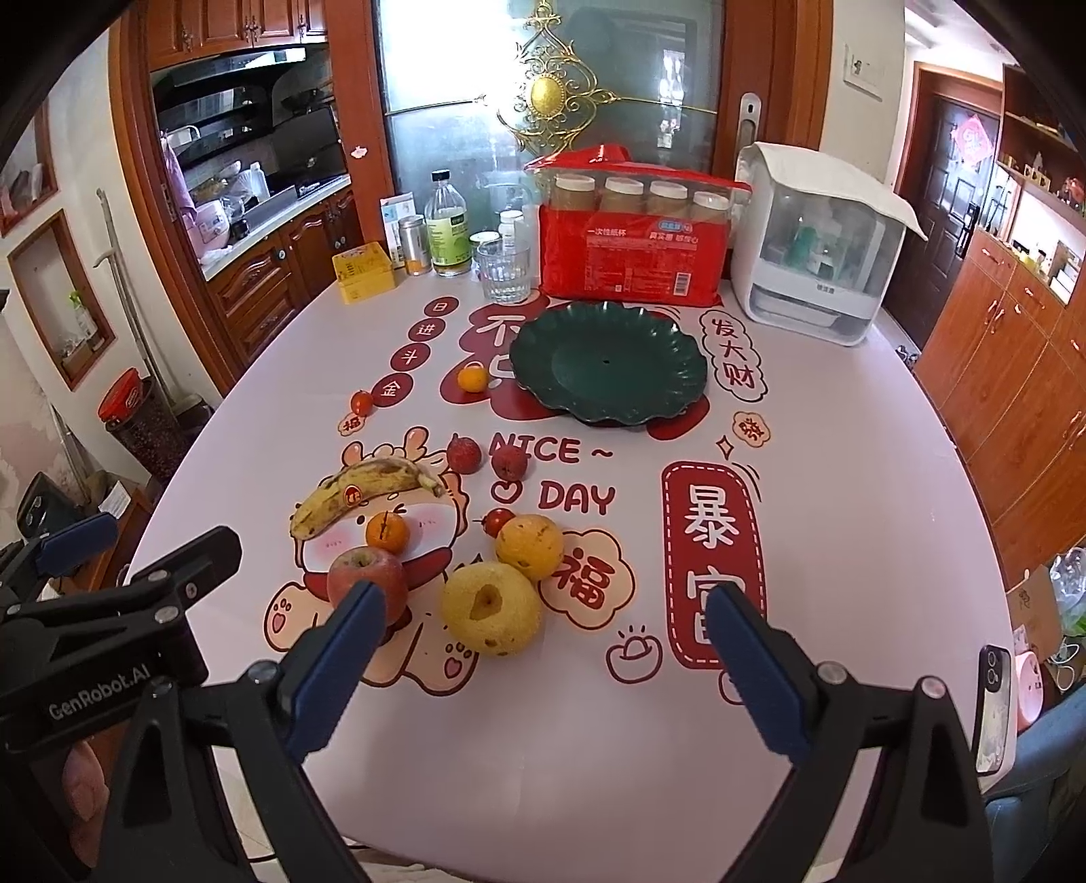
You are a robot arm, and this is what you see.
sensor-to-white plastic appliance at (820,234) distance:
0.445 metres
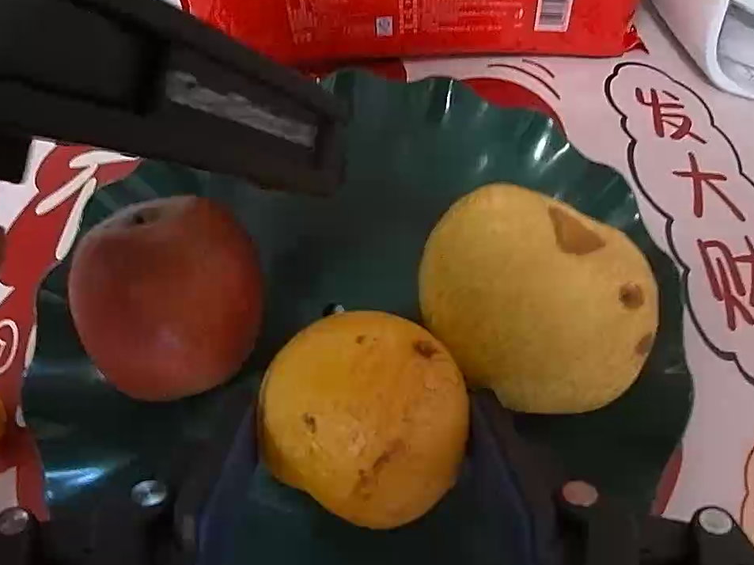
sensor-to-yellow fruit at (362,401) distance:
0.096 metres
